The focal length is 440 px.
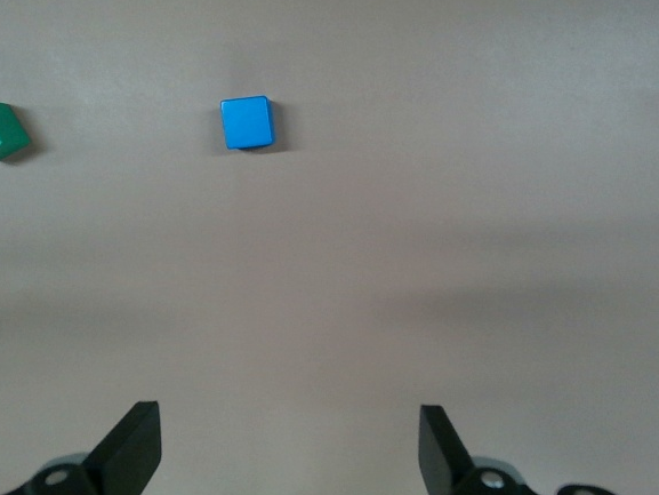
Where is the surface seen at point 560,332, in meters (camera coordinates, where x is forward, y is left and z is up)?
(0.580, -0.303, -0.111)

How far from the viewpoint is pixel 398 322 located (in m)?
0.572

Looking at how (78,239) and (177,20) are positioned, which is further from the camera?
(78,239)

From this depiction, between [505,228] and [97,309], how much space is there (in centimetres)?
52.4

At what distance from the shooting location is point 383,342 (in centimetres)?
57.8

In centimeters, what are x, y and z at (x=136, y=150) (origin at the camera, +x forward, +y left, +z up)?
(51.4, 22.6, 11.3)

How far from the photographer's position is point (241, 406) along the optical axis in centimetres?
59.5

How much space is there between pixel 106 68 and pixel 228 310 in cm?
31.5

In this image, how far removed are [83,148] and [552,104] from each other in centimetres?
54.7

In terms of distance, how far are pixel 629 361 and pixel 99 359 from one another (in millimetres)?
708

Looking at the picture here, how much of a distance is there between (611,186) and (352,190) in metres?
0.315

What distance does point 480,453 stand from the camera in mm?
622

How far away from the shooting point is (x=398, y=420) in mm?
606

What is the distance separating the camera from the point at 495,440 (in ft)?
2.025

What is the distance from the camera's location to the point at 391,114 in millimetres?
512

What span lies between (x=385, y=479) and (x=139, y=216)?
1.620ft

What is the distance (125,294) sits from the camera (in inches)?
21.82

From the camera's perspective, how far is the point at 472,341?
1.904 ft

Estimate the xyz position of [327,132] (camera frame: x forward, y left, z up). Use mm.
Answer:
(514, 3, 133)

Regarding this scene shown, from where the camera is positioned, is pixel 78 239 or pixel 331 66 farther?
pixel 78 239

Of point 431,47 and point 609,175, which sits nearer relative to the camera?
point 431,47
